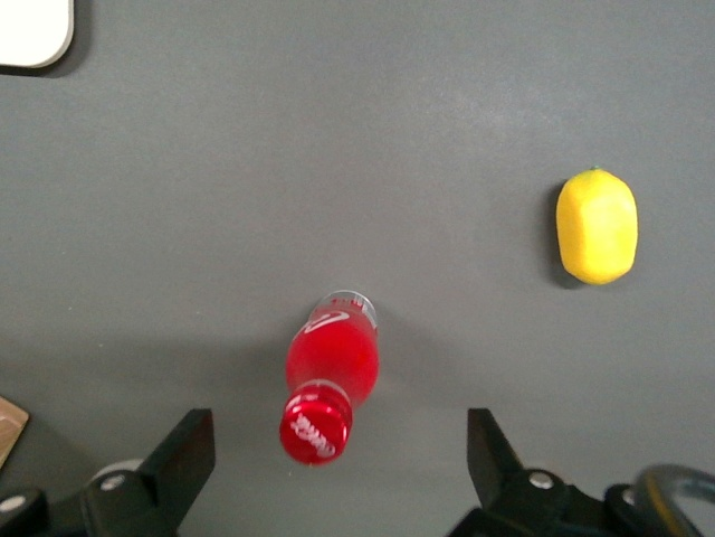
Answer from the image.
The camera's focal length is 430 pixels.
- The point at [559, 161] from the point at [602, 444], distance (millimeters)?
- 235 millimeters
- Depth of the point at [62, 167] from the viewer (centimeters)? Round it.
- 33 centimeters
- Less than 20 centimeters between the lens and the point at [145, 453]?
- no
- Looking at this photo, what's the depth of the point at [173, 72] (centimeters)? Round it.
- 33 centimeters
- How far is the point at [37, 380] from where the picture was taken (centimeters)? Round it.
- 35 centimeters
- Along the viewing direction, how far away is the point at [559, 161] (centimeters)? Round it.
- 33 centimeters
